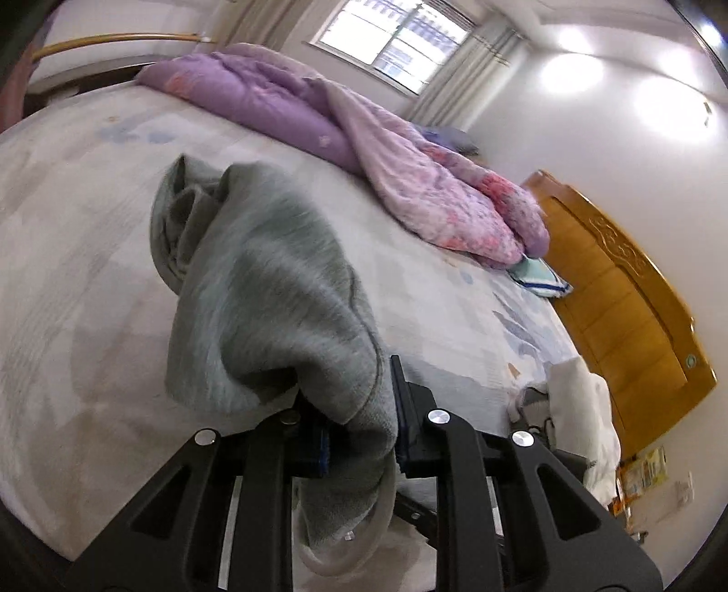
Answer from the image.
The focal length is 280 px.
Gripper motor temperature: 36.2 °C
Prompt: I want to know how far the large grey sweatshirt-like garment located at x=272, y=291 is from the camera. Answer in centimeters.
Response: 8.1

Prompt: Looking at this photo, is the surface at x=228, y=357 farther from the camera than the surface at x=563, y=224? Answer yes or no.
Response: no

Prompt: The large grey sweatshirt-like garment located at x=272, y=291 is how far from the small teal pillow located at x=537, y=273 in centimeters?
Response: 128.1

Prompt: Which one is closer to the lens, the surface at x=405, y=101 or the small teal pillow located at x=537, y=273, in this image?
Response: small teal pillow located at x=537, y=273

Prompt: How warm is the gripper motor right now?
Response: 36.2 °C

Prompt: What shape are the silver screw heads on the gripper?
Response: Round

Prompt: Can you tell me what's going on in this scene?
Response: A black gripper is holding up a grey piece of fabric over a bed with a pale patterned sheet. Purple and pink bedding is bunched along the far side of the bed, below a bright window with curtains. A wooden headboard stands on the right.

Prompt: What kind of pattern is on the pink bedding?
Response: A floral pattern

